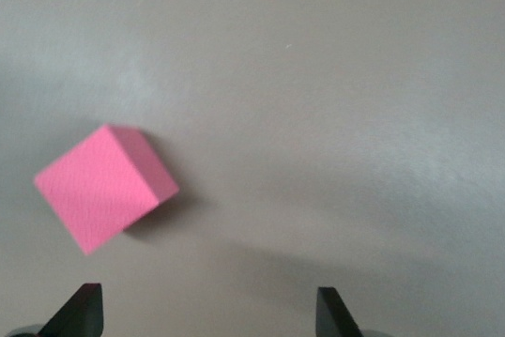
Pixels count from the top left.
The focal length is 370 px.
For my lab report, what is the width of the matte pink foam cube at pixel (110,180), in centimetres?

8.0 cm

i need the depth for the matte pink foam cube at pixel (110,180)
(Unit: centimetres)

22.8 cm

